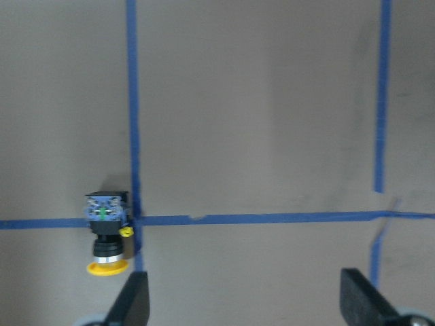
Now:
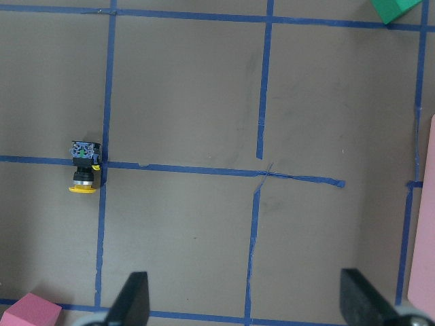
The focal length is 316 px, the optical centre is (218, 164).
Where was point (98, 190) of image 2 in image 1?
[131, 261]
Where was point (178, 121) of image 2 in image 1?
[246, 145]
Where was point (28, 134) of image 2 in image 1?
[16, 184]
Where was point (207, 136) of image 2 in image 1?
[294, 164]
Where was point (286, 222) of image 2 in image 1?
[423, 284]
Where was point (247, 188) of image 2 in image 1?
[361, 238]
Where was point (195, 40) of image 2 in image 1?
[263, 11]
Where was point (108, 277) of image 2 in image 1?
out of view
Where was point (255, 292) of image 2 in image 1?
out of view
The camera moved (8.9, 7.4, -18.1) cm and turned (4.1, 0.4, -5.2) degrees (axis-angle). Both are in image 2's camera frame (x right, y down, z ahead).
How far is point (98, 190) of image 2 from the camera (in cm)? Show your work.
Match in image 1: (131, 261)
Lens distortion: small
With the camera's turn undone = (131, 261) rotated by (-4.1, -0.4, 5.2) degrees = (117, 278)
Shift in y = 278 - 190 = 88 px
Pixels from centre = 278 - 164 = 114 px
Depth = (focal length * move down - pixels from centre * move ahead) / shift = (316 * 7.4 - 114 * (-18.1)) / 88 = (2338.4 - (-2063.4)) / 88 = 4401.8 / 88 = 50.0 cm
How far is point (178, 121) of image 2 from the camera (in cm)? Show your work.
Match in image 1: (246, 145)
Lens distortion: small
With the camera's turn undone = (246, 145) rotated by (-4.1, -0.4, 5.2) degrees = (244, 170)
Shift in x = 244 - 178 = 66 px
Pixels from centre = 244 - 218 = 26 px
Depth = (focal length * move right - pixels from centre * move ahead) / shift = (316 * 8.9 - 26 * (-18.1)) / 66 = (2812.4 - (-470.6)) / 66 = 3283 / 66 = 49.7 cm
